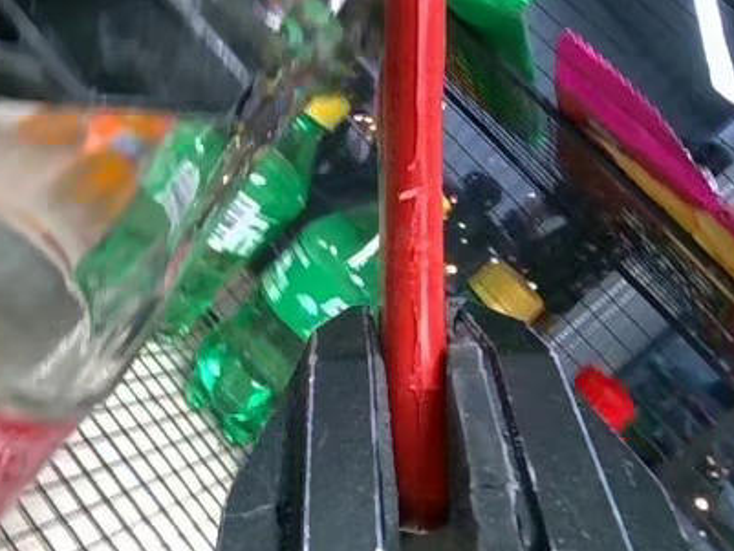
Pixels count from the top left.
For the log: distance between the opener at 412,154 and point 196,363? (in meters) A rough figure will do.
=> approx. 0.30m
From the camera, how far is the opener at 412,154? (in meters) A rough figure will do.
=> approx. 0.08m
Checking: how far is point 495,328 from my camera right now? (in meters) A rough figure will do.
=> approx. 0.09m
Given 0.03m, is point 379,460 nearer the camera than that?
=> no
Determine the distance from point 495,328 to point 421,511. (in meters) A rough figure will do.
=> approx. 0.02m
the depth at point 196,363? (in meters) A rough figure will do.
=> approx. 0.36m
